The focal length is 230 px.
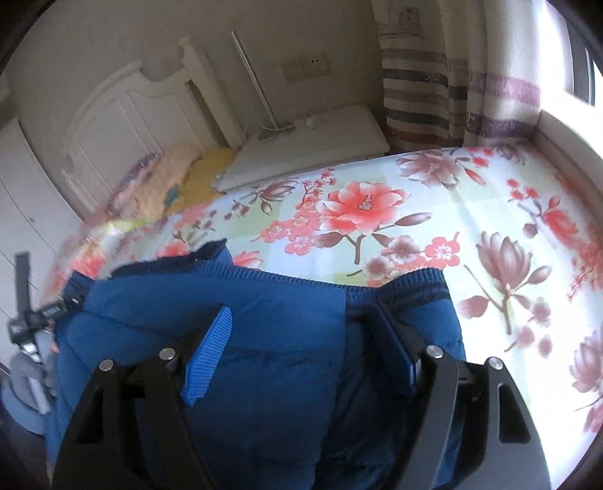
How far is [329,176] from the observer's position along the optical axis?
253mm

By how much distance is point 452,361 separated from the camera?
64 mm

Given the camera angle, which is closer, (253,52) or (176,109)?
(253,52)

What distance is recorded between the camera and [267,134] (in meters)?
0.827

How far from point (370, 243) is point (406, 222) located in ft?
0.121

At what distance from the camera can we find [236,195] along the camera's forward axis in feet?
0.972

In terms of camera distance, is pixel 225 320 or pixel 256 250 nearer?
pixel 225 320

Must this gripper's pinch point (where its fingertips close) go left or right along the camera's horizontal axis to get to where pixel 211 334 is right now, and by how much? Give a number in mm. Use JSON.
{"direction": "left", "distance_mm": 38}

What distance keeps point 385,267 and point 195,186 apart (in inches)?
31.57

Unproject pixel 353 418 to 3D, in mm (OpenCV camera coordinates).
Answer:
(24, 78, 84)

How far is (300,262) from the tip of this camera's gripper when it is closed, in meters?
0.066

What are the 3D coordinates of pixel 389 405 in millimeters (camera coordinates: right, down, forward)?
(41, 72, 84)

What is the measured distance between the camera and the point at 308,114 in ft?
2.720

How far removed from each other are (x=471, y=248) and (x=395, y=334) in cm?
11.3

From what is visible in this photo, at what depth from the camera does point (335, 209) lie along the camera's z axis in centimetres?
21.6

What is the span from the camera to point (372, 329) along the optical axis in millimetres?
107

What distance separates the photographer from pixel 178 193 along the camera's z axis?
802mm

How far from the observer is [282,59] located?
25.91 inches

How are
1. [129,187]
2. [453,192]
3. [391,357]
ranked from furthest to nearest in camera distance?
[129,187], [453,192], [391,357]

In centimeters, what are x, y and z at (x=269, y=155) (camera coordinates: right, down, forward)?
(-10.0, -29.3, 69.3)

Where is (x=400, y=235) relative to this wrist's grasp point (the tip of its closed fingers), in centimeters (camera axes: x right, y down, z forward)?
(7.8, -4.7, 4.4)

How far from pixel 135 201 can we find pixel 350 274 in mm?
907

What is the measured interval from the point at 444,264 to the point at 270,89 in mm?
907

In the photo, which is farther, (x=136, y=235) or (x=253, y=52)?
(x=253, y=52)

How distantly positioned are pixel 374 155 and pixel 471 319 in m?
0.529

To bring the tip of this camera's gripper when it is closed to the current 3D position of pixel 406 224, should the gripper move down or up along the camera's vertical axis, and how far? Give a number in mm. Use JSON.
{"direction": "up", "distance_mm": 56}

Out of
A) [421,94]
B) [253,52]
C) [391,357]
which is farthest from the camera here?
[253,52]
